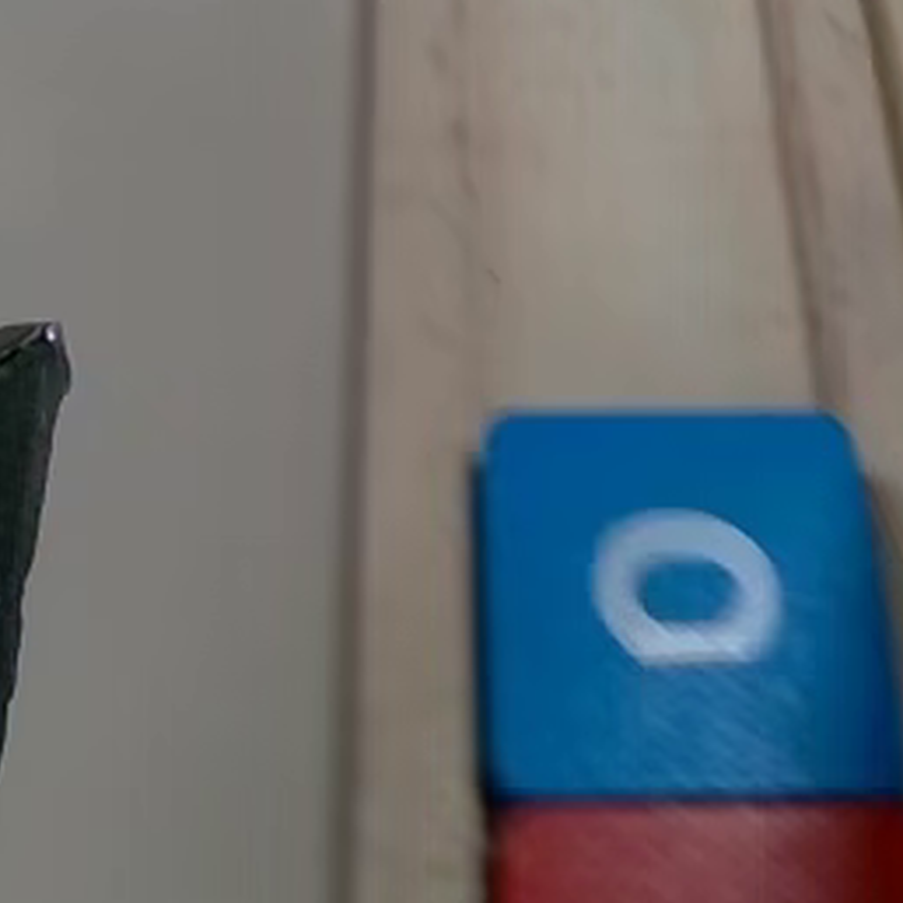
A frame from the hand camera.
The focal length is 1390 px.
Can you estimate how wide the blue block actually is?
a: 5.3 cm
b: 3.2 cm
b
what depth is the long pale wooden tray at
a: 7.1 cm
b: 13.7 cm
b
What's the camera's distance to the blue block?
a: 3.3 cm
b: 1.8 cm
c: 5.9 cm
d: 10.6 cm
d
